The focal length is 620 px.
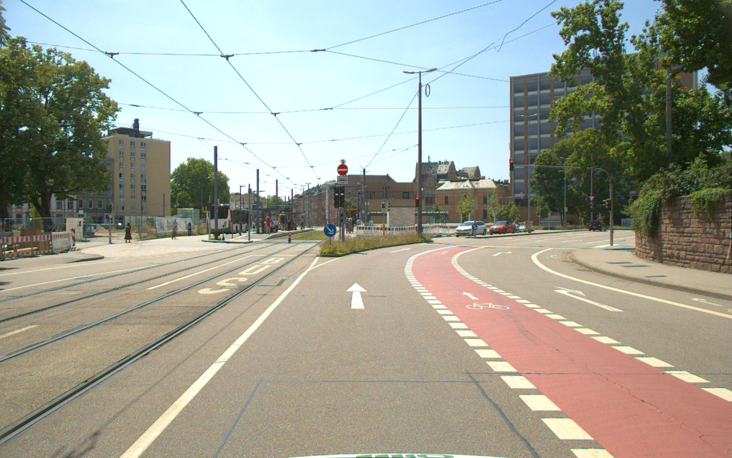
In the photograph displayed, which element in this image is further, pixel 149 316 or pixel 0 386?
pixel 149 316

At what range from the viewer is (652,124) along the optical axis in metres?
34.4

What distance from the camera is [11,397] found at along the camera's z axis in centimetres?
562

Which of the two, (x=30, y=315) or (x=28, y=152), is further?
(x=28, y=152)

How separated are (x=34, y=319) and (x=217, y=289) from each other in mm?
4603

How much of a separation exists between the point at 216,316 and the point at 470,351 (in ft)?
15.9

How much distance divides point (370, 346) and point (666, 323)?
17.6 ft

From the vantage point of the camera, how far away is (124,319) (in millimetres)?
10131

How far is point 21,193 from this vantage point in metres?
65.3

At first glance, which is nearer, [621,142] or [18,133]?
[621,142]

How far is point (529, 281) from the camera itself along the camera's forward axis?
17915 mm

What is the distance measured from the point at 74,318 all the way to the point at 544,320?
25.8 ft

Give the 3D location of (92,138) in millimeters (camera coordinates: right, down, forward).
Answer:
(-32733, -9644, 72038)

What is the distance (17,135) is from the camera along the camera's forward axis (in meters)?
64.5

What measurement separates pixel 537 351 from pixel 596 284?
402 inches

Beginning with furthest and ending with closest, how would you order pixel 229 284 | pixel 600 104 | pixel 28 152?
1. pixel 28 152
2. pixel 600 104
3. pixel 229 284

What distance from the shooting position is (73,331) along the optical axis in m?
9.11

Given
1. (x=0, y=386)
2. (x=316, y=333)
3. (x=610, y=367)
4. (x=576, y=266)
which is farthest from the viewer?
(x=576, y=266)

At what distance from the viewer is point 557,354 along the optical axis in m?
7.68

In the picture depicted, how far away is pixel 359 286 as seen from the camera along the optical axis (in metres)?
15.5

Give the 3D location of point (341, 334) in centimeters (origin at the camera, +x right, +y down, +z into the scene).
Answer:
(-44, 151, 892)

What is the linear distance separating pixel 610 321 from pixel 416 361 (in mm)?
5071

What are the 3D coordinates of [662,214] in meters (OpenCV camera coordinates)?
(11.26, -0.40, 23.88)
